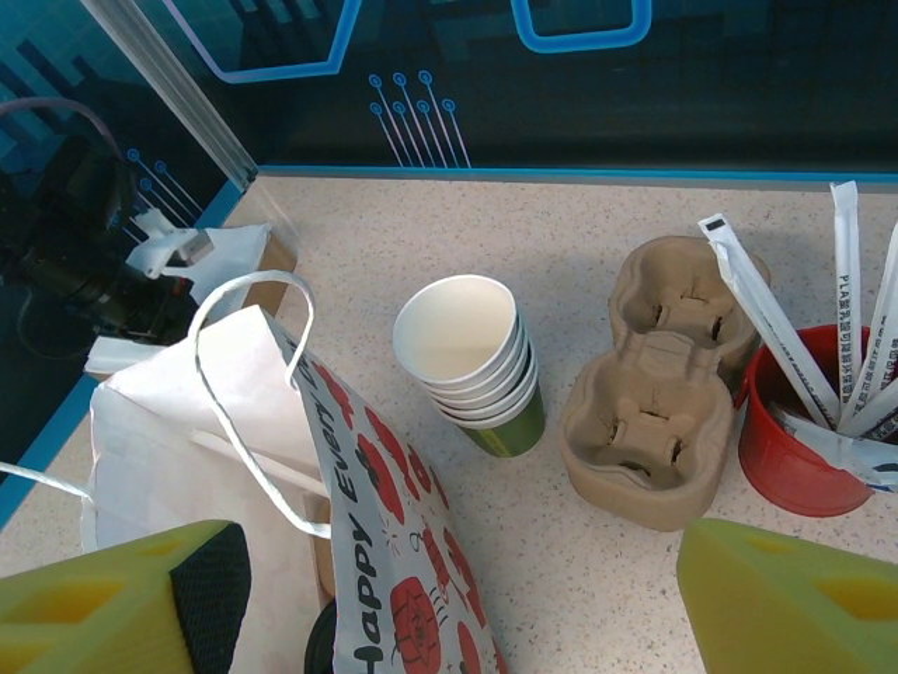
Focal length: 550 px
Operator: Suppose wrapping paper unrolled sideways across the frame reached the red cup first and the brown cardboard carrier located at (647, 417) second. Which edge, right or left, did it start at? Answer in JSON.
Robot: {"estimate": "right"}
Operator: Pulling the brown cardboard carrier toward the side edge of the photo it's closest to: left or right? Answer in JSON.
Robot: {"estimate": "right"}
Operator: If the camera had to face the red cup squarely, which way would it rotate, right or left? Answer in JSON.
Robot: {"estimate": "right"}
